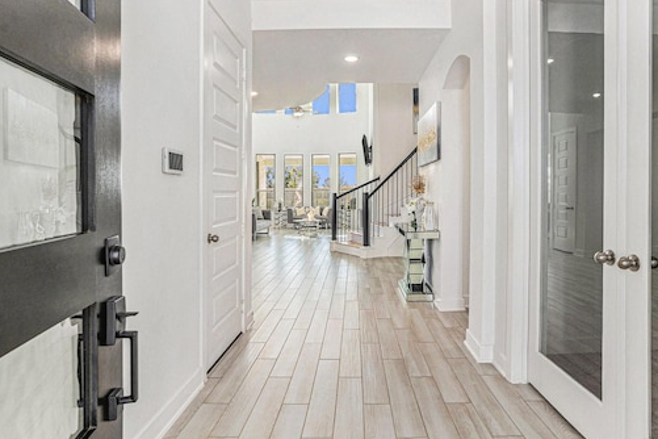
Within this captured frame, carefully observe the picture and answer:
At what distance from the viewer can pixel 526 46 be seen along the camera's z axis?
260 cm

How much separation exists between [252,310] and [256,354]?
1.27m

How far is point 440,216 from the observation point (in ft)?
14.6

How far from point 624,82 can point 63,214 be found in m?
1.95

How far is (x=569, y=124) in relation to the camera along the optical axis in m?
2.21

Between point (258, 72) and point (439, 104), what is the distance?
2.24m

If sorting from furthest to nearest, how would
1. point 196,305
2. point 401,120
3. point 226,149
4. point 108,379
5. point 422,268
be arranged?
point 401,120
point 422,268
point 226,149
point 196,305
point 108,379

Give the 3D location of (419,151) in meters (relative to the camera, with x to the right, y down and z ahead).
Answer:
(1.15, -0.86, 5.66)

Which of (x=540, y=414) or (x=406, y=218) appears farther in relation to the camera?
(x=406, y=218)

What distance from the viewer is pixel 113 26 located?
1.14m

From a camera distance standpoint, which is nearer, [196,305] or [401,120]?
[196,305]

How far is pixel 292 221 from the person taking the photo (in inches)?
584

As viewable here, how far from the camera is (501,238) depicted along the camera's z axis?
2898mm

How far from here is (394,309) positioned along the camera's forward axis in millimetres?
4523

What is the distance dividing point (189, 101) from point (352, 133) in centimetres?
1322

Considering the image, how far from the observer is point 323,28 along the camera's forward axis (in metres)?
4.01

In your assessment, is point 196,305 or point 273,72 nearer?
point 196,305

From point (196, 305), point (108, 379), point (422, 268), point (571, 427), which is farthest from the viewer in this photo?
point (422, 268)

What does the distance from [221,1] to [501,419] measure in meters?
3.06

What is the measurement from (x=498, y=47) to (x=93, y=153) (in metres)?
2.66

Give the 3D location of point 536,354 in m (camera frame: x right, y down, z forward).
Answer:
(1.18, 0.77, 2.52)

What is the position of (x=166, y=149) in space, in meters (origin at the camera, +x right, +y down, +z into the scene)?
(-0.78, -0.34, 2.24)

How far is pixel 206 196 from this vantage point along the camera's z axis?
9.32 ft
